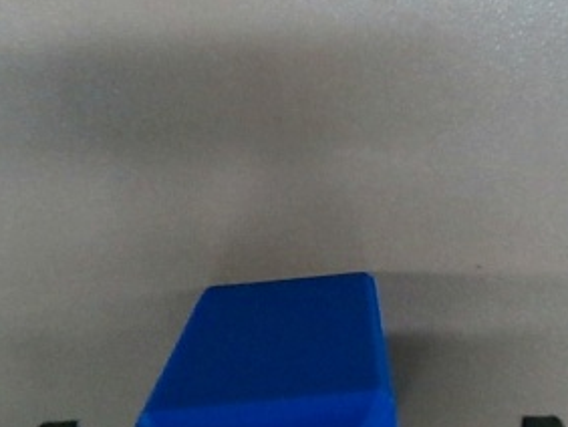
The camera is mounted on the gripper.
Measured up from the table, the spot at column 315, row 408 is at 6.5 centimetres.
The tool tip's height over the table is 5.0 centimetres.
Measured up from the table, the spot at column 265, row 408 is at 6.4 centimetres.
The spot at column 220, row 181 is 0.0 centimetres above the table.
